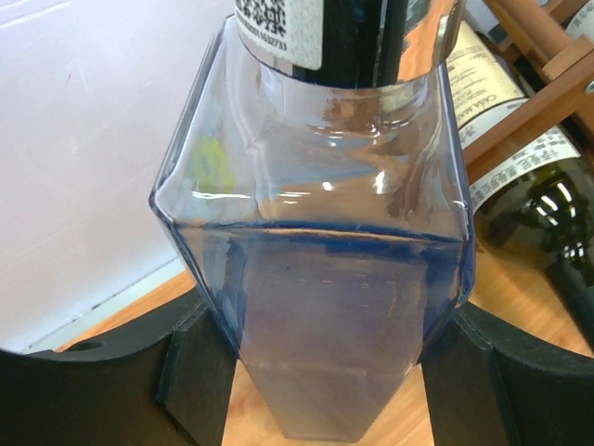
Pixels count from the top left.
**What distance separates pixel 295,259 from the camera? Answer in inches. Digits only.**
2.8

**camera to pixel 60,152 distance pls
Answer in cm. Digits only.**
27.6

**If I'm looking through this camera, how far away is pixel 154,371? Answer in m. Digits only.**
0.076

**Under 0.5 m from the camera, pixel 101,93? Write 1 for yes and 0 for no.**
1

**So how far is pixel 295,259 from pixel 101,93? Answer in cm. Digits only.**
24.5

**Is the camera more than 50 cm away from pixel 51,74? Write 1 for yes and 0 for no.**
0

